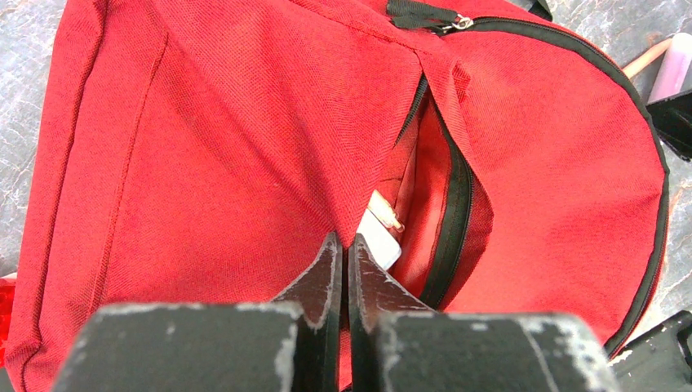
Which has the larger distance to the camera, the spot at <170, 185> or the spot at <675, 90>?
spot at <675, 90>

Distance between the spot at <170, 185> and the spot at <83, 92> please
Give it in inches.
2.7

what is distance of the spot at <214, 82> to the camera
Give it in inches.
6.2

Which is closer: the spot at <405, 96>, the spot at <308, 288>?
spot at <308, 288>

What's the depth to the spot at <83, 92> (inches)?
7.3

